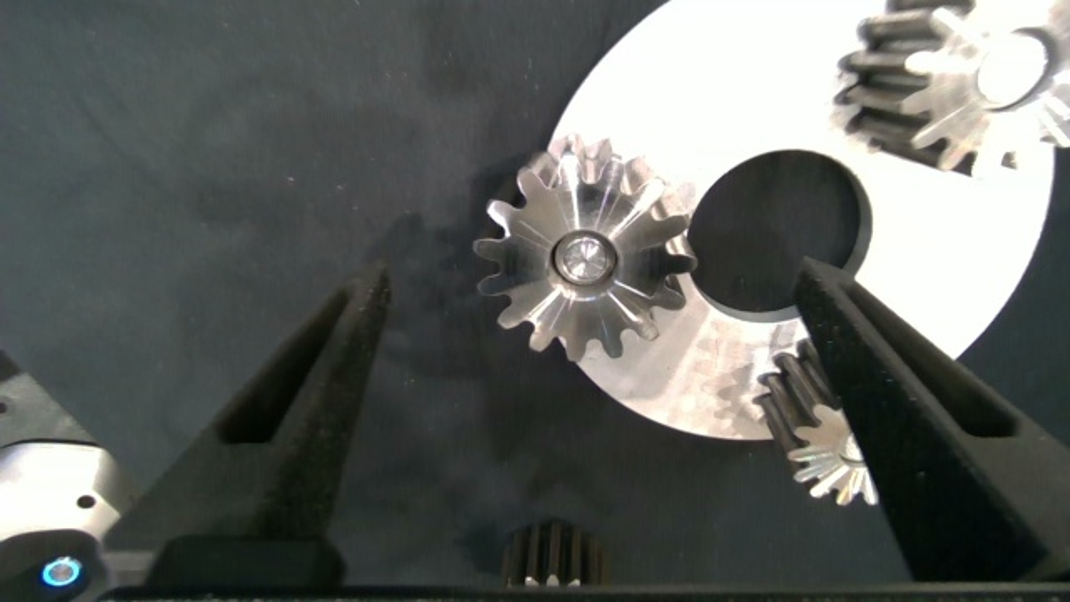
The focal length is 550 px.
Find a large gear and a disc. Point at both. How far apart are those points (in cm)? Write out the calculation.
Large gear: at (582, 256), depth ~ 11.8 cm
Disc: at (962, 251), depth ~ 14.9 cm
Offset across the image ~ 10.8 cm
Depth offset = 14.9 - 11.8 = 3.1 cm
Straight-line distance = sqrt(offset across the image**2 + depth offset**2) = sqrt(10.8**2 + 3.1**2) = 11.2 cm
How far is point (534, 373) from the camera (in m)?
0.181
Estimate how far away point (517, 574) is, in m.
0.198
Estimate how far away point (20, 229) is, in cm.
17.1
